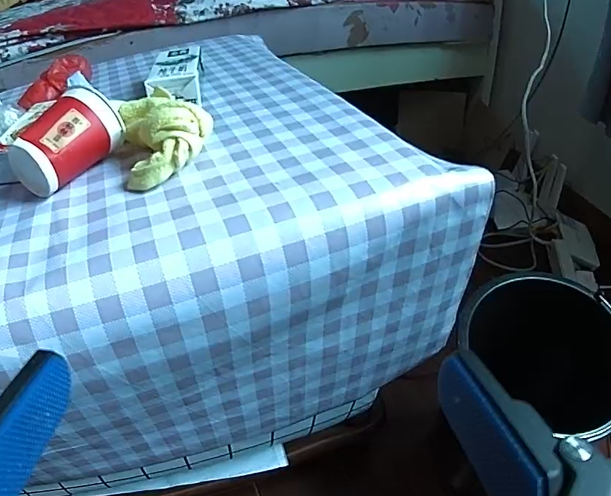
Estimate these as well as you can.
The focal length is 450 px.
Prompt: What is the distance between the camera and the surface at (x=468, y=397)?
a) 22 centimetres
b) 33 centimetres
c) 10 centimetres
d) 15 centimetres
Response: c)

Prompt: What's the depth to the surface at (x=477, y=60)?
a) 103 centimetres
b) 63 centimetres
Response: a)

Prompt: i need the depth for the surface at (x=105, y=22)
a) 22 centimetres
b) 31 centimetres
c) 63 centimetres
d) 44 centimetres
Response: c)

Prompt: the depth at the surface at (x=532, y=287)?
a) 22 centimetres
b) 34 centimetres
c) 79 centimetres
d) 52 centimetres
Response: d)

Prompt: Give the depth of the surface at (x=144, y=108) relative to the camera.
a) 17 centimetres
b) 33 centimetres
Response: b)

